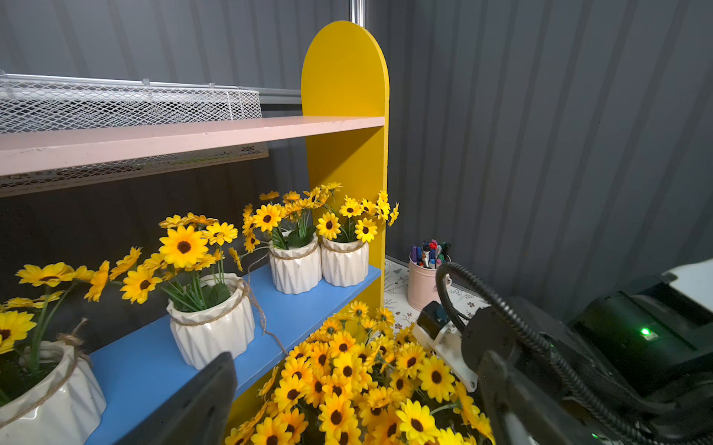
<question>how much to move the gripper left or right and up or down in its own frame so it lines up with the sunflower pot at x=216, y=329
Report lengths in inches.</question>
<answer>6.6 in to the left / 6.0 in down.</answer>
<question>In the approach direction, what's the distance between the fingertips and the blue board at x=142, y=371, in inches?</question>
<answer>~5.3 in.</answer>
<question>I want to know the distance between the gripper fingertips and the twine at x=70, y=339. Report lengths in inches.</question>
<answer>~12.7 in.</answer>
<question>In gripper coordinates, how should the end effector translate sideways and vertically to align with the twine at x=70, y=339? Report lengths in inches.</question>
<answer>11.1 in to the left / 4.7 in down.</answer>
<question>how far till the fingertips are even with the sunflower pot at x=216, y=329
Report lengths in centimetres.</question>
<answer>~14.9 cm.</answer>
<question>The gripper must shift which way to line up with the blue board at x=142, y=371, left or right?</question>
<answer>Left.</answer>
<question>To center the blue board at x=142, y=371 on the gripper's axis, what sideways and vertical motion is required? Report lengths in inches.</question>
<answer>10.5 in to the left / 8.2 in down.</answer>
